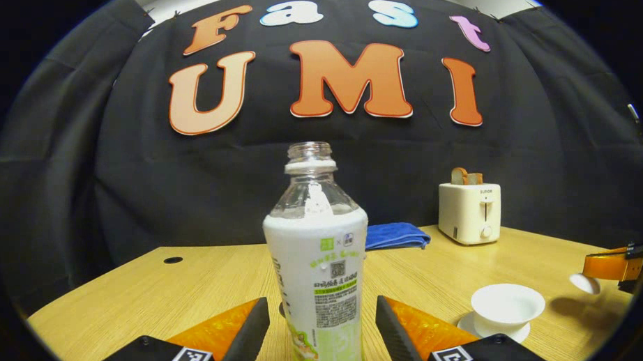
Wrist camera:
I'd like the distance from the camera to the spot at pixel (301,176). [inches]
4.9 in.

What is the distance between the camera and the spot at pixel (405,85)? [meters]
0.654 m.

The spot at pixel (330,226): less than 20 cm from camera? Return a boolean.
True

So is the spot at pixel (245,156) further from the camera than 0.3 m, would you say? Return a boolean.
True

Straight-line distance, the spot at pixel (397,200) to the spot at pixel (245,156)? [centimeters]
49.7 cm.

